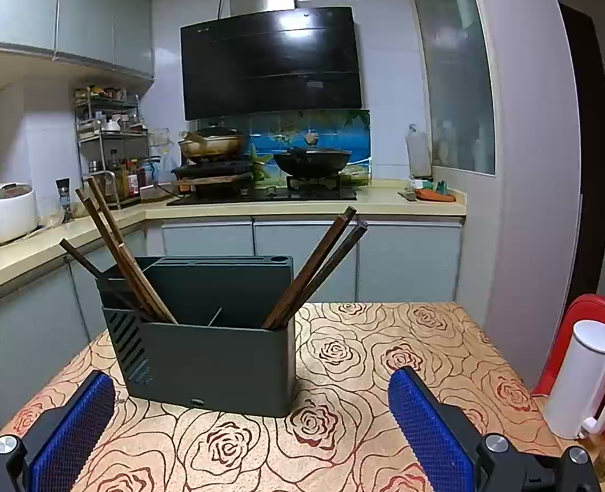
[request] What's the distance to the surface at (x=70, y=229) from the camera position?
[A] 3 ft
[B] 2 ft
[reply] A
[request] If I'm looking through this camera, how far away is the surface at (x=254, y=161)?
[A] 6 ft
[B] 3 ft
[reply] A
[request] Compared with the surface at (x=537, y=336), is the surface at (x=269, y=12) farther from the camera?
[A] Yes
[B] No
[reply] A
[request] Checking: how far is the surface at (x=246, y=239) from the surface at (x=537, y=336)?
[A] 4 ft
[B] 10 ft
[C] 2 ft
[D] 6 ft
[reply] A
